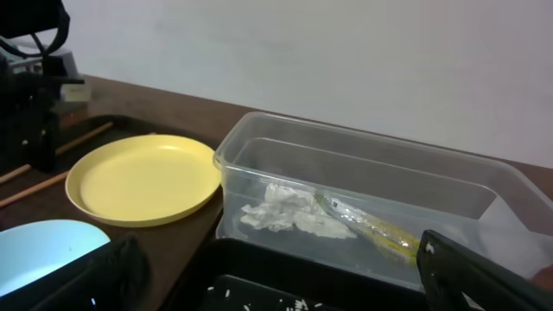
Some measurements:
Would you say the spot at pixel (485, 142) sits under 69 centimetres away from the camera?

Yes.

Would you say the spot at pixel (524, 178) sits under 50 centimetres away from the camera?

Yes.

Would you say the spot at pixel (108, 65) sits under 100 centimetres away from the camera?

Yes.

Would you say the spot at pixel (163, 174) sits under 27 centimetres away from the camera?

No.

